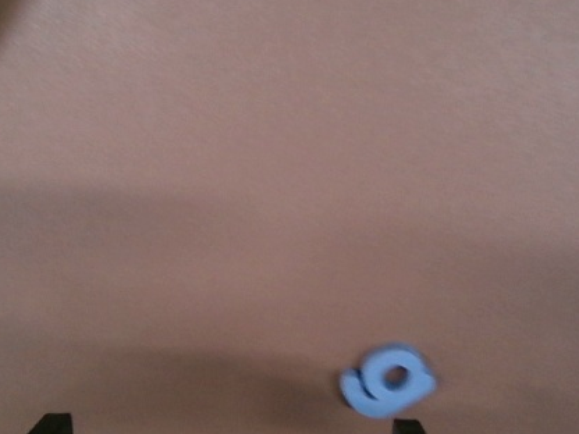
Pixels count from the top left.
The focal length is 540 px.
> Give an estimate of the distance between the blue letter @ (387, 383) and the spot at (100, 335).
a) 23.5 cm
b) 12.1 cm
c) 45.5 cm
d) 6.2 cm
b)
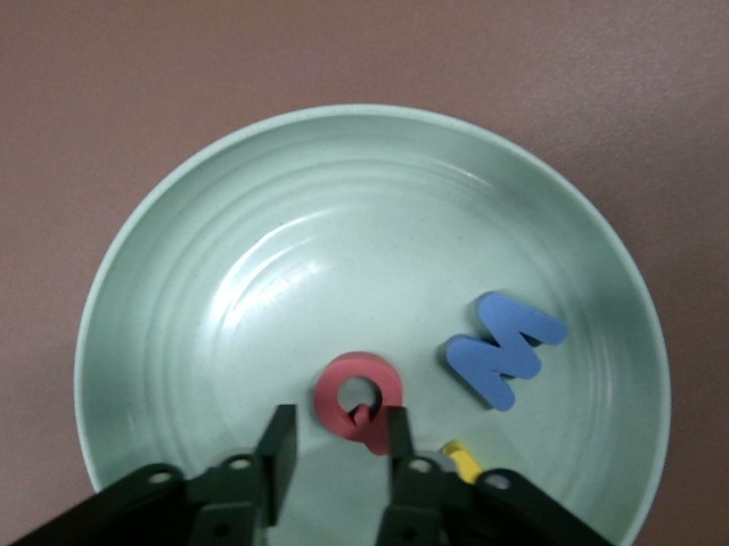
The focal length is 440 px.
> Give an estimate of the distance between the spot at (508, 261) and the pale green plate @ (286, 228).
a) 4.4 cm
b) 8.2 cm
b)
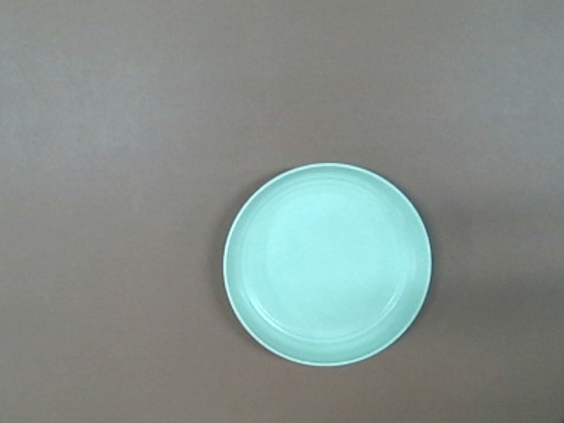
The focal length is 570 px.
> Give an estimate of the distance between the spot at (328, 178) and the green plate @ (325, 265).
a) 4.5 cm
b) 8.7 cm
b)
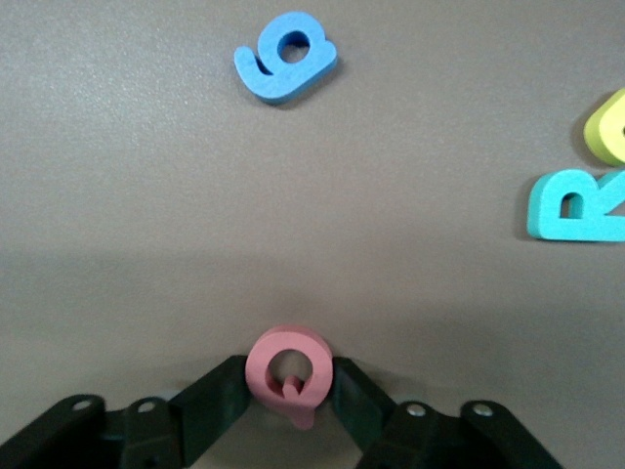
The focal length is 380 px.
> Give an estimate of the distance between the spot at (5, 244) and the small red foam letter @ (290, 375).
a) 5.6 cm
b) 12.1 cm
b)
